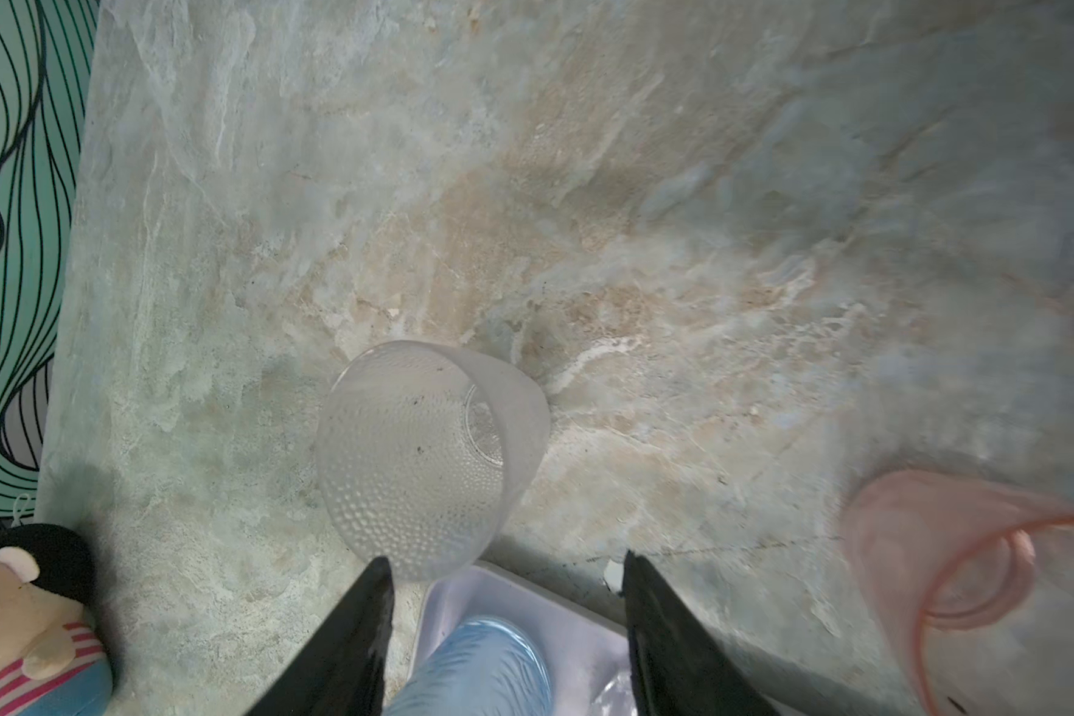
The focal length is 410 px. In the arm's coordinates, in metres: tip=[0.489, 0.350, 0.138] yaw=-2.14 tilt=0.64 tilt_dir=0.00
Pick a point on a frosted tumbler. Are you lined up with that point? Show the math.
Frosted tumbler: at (958, 550)
Spot straight below the gripper: (592, 463)
Error right in the image ≈ 0.105 m
Error up in the image ≈ 0.002 m
Image right, in the arm's axes = (cos(yaw), sin(yaw)) = (cos(-2.14), sin(-2.14)) = (-0.539, -0.842)
Image up, in the arm's axes = (-sin(yaw), cos(yaw)) = (0.842, -0.539)
Move = error right × image right + error up × image up = 0.105 × (-0.539, -0.842) + 0.002 × (0.842, -0.539) = (-0.055, -0.089) m
New position = tip + move = (0.489, 0.350) + (-0.055, -0.089) = (0.434, 0.261) m
Length of the move = √((-0.055)² + (-0.089)²) = 0.105 m
Lined up (within 0.02 m)? 0.105 ≥ 0.02, so no
